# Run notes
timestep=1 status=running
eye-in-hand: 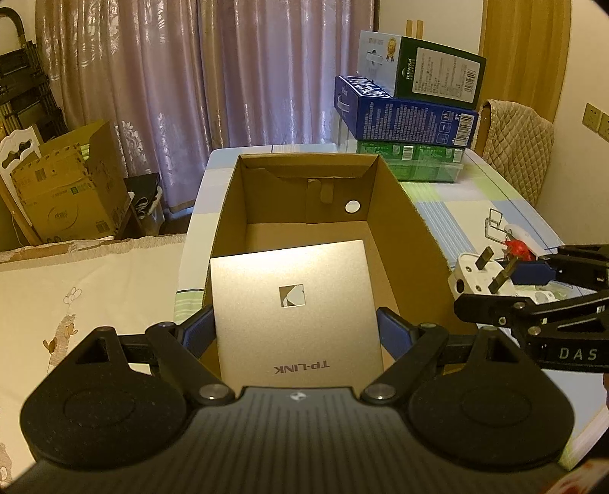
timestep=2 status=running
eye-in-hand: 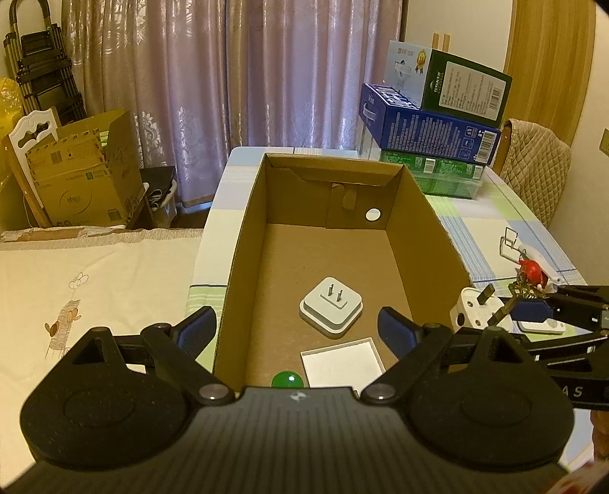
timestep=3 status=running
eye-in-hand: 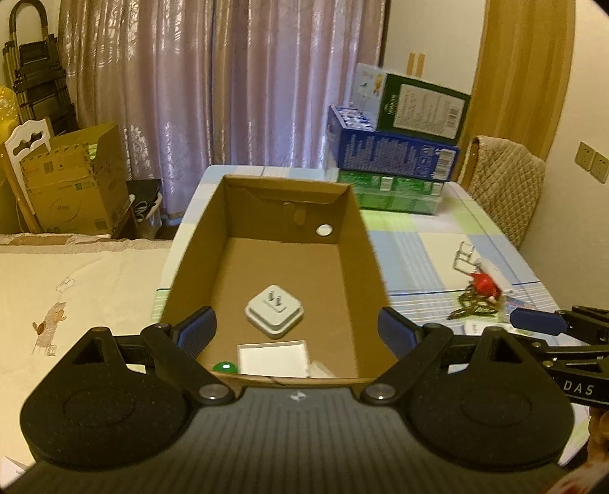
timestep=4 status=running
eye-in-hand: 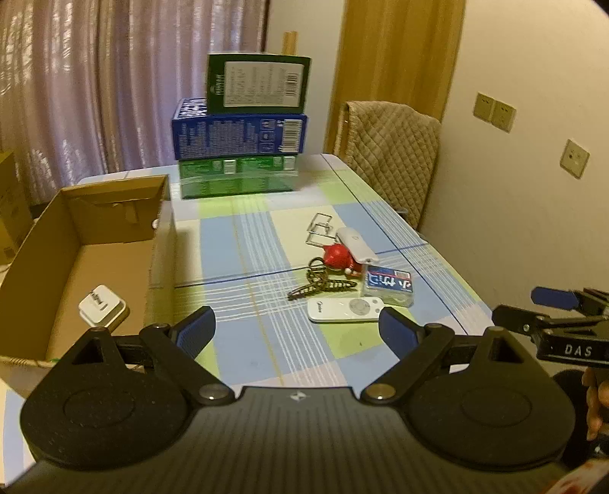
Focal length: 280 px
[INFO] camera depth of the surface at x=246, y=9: 1106 millimeters
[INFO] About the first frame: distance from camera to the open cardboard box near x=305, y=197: 448 millimeters
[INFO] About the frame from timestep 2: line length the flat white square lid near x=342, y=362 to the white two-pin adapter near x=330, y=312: 60 millimeters
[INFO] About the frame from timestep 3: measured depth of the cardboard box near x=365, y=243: 358 millimeters
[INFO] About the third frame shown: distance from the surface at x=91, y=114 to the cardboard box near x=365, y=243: 1811 millimeters
